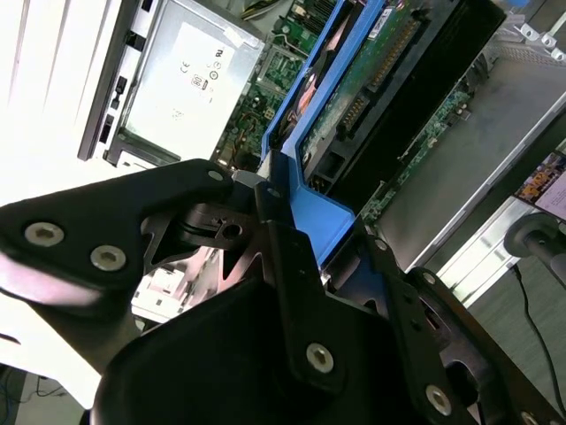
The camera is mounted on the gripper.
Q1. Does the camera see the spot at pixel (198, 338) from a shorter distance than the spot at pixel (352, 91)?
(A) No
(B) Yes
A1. (B) Yes

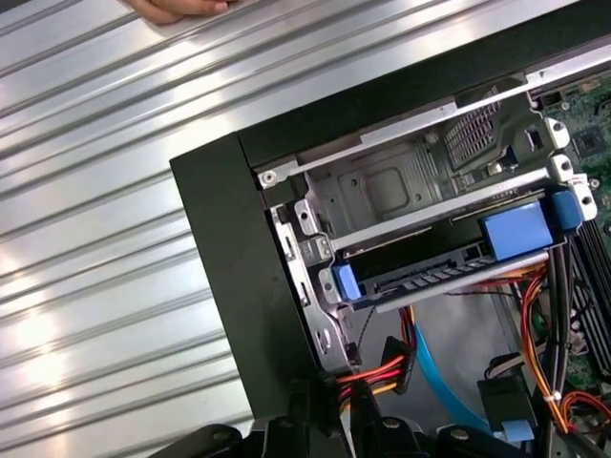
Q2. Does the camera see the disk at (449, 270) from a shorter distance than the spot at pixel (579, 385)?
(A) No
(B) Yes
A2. (B) Yes

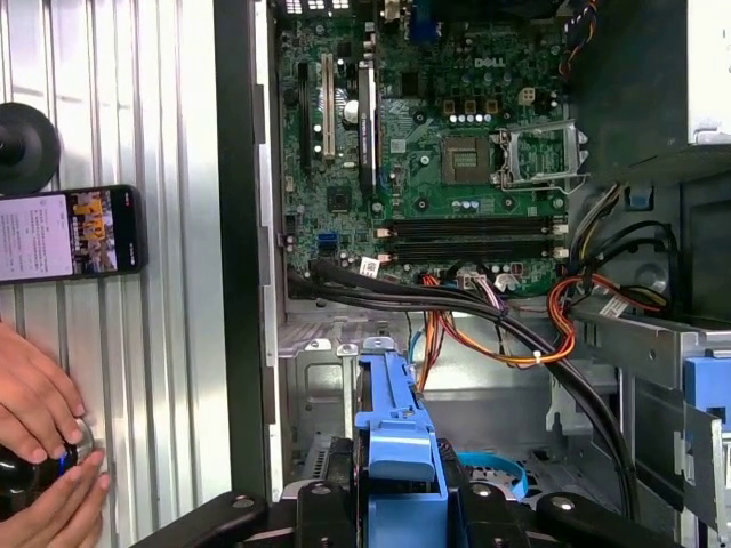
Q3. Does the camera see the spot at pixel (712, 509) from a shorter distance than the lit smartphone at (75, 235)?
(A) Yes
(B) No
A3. (A) Yes

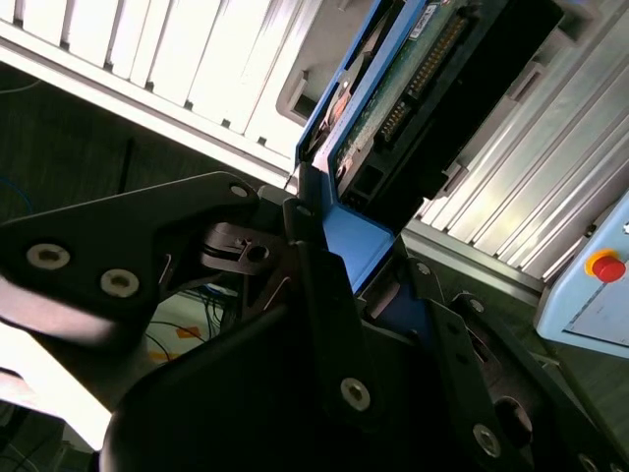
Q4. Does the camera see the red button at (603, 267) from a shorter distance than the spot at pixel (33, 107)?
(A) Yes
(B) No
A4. (A) Yes

